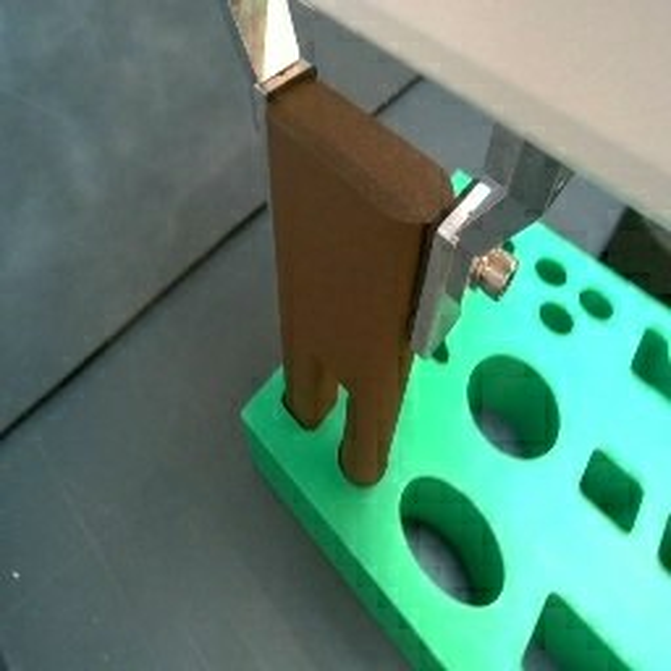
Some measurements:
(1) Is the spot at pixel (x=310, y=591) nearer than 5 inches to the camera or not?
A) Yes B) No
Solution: B)
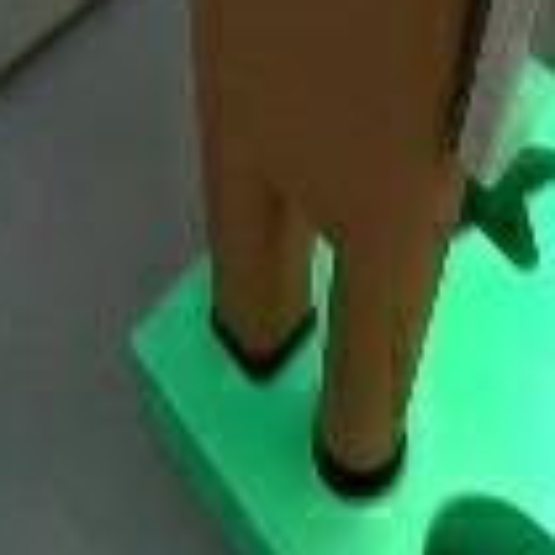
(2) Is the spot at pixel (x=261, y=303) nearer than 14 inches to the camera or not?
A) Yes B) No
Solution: A)
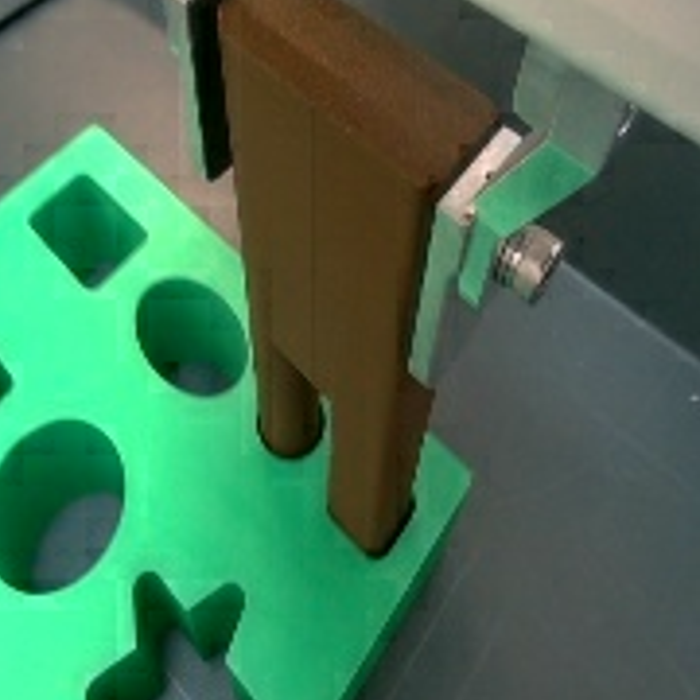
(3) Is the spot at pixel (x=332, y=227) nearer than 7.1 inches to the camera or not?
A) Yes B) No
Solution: A)
